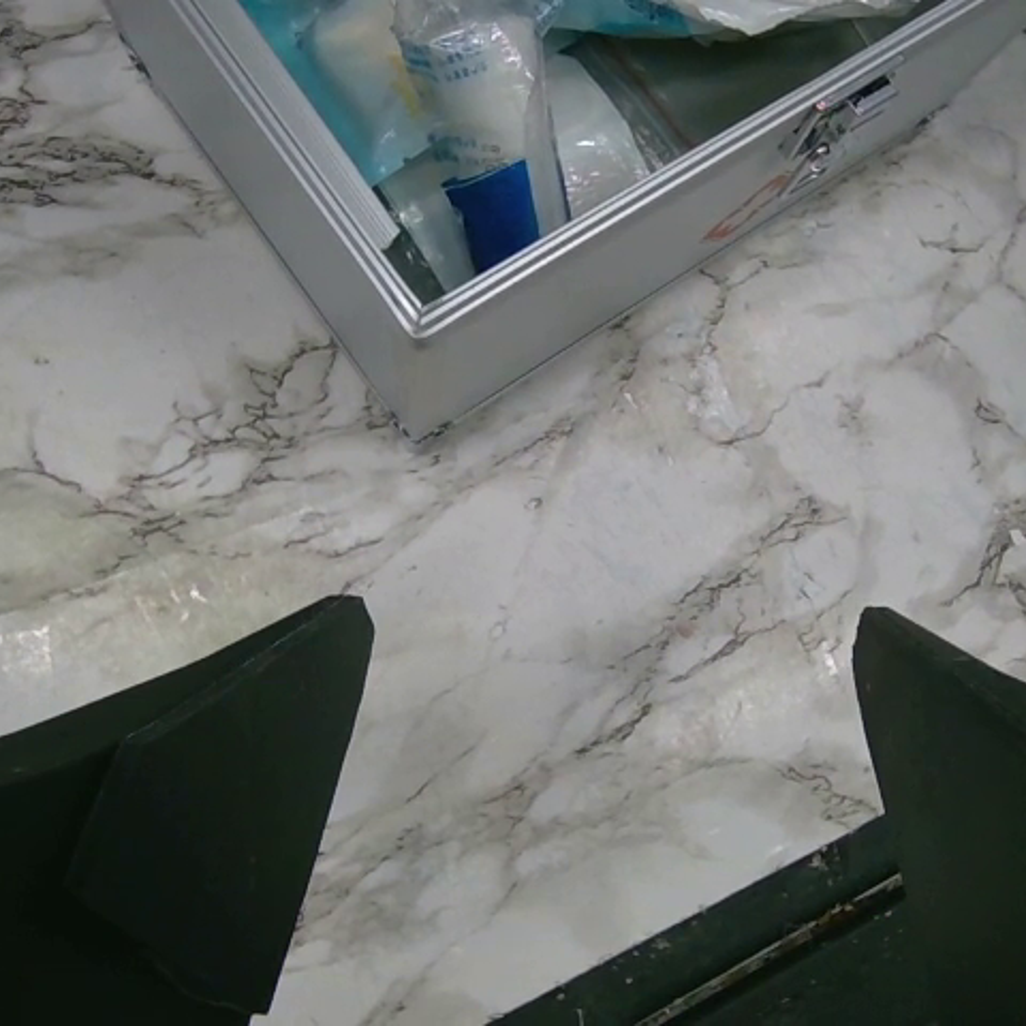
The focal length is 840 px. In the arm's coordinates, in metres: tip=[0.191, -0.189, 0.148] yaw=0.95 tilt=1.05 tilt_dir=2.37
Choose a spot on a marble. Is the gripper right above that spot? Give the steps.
Marble: at (997, 394)
Where the gripper would land: (514, 642)
Error right in the picture ≈ 0.192 m
Error up in the picture ≈ 0.099 m
Picture right, in the arm's axes = (cos(yaw), sin(yaw)) = (cos(0.95), sin(0.95)) = (0.582, 0.813)
Picture up, in the arm's axes = (-sin(yaw), cos(yaw)) = (-0.813, 0.582)
Move = error right × picture right + error up × picture up = 0.192 × (0.582, 0.813) + 0.099 × (-0.813, 0.582) = (0.031, 0.214) m
Goal = tip + move = (0.191, -0.189) + (0.031, 0.214) = (0.222, 0.025) m
Length of the move = √(0.031² + 0.214²) = 0.216 m
Lined up (within 0.02 m)? 0.216 ≥ 0.02, so no
